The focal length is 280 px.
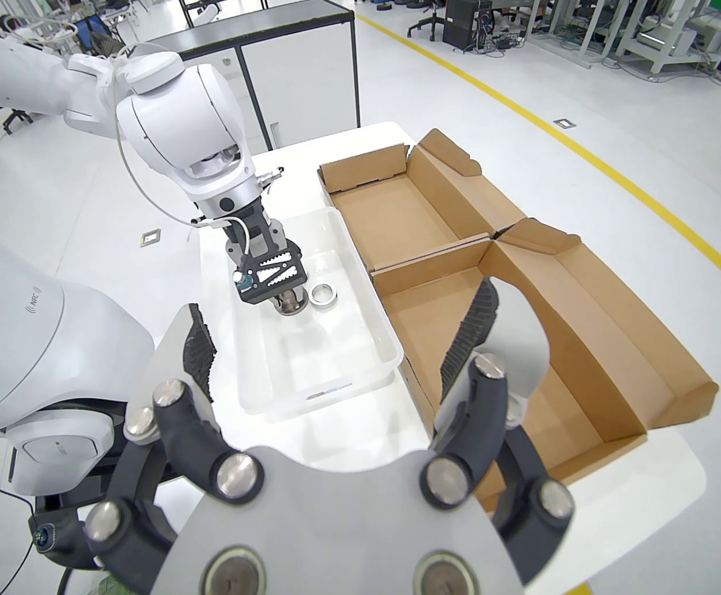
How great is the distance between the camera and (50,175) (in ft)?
6.694

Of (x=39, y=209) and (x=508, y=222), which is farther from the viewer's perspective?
(x=39, y=209)

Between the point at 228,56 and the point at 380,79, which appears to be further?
the point at 380,79

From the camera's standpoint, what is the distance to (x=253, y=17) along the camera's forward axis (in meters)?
0.891

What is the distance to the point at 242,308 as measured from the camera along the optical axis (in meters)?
0.412

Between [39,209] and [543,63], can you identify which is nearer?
[39,209]

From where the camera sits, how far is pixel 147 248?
4.792 ft

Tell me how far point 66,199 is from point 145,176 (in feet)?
2.036

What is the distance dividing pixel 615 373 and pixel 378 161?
57.2cm

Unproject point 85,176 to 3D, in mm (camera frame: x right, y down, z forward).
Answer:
(-2152, -943, 1951)

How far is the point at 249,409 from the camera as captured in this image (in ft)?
1.011

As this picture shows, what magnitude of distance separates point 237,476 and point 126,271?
180.7 centimetres

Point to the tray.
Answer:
(388,349)

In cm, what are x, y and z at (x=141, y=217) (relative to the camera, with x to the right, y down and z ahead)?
(-134.4, -48.4, 159.8)

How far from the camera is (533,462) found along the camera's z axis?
0.077 metres

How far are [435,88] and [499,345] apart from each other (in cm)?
306.0

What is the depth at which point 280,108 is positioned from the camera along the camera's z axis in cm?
94.3

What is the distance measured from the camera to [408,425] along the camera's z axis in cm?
37.9
